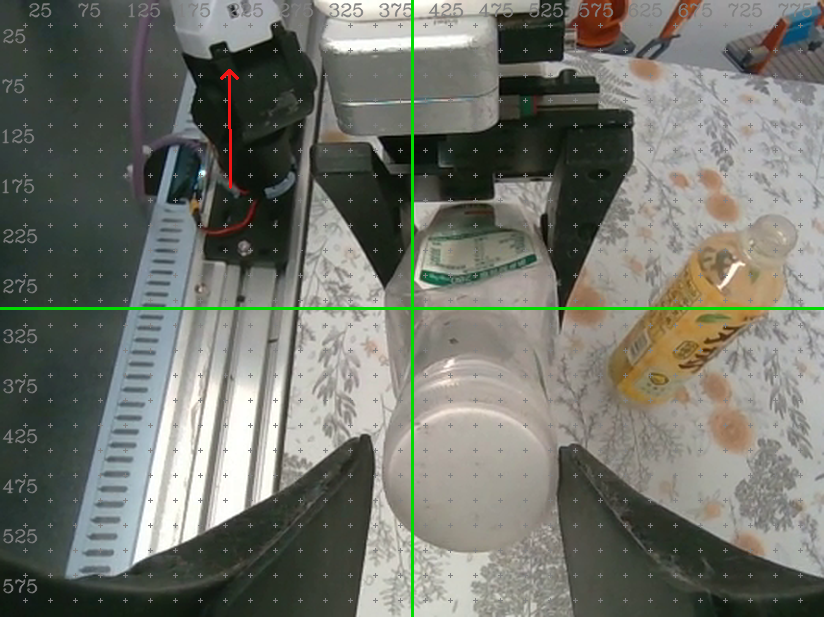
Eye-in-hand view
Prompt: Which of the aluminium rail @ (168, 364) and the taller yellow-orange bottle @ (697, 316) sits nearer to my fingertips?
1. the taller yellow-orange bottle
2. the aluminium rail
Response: 1.

